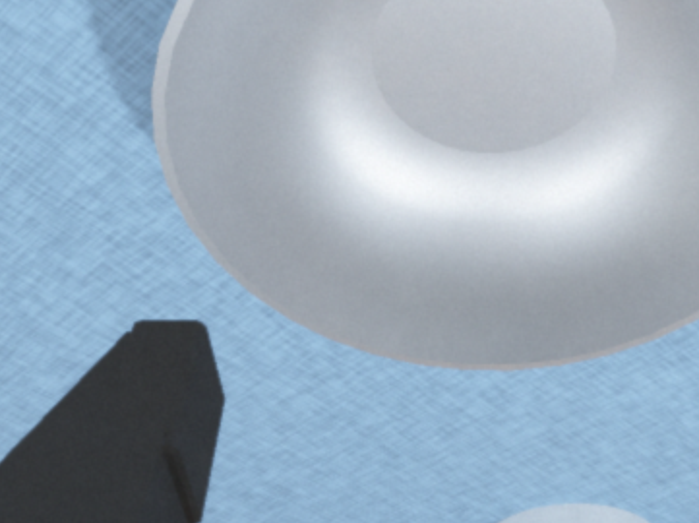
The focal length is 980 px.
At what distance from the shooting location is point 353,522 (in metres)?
0.48

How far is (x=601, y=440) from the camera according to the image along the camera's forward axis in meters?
0.41

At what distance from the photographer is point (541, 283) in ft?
1.00

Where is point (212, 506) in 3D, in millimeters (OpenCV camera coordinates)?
(-64, 116, 474)

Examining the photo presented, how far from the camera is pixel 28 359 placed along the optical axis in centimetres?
39.9

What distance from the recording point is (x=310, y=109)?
28.4 centimetres

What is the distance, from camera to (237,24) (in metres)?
0.25

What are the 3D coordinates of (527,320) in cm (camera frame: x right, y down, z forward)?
(5.6, 1.8, 30.5)

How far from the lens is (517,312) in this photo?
306 mm

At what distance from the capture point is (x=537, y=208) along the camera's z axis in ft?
1.00

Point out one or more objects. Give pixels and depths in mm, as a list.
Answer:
- bowl (502, 95): 282 mm
